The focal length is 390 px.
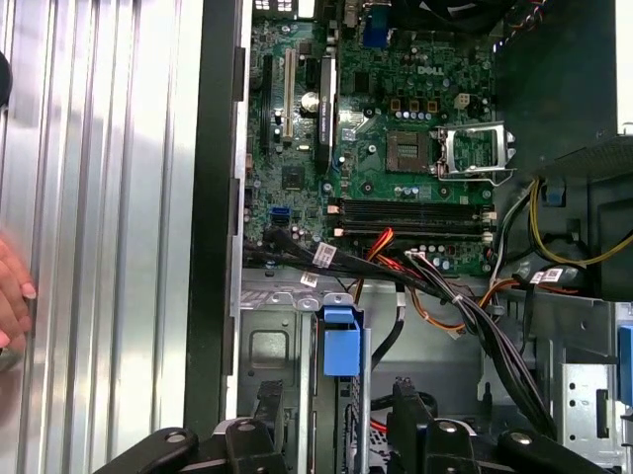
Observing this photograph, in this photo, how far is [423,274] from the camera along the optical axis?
1.053 ft

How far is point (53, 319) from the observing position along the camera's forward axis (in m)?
0.369

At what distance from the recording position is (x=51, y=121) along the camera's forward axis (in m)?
0.381

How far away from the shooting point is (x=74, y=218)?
376 mm

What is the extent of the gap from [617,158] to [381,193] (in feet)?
0.614

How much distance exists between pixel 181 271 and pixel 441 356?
10.60 inches

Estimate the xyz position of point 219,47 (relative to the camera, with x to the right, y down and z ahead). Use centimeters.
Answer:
(-5.3, -10.7, 21.5)

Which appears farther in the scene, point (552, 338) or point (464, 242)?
point (464, 242)

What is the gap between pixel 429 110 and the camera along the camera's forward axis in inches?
14.88

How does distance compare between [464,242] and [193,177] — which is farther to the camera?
[464,242]

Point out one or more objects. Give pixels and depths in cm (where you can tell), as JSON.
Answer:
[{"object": "motherboard", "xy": [396, 149], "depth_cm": 37.9}, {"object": "loose wires", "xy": [445, 295]}]

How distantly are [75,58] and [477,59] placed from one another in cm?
40.1

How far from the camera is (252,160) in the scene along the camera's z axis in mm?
371

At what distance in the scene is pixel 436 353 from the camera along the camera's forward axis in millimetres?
390

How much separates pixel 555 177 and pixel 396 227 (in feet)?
0.503

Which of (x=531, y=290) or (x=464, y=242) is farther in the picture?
(x=464, y=242)

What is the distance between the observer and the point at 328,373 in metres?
0.226

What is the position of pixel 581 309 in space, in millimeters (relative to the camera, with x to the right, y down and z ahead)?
(180, 47, 263)
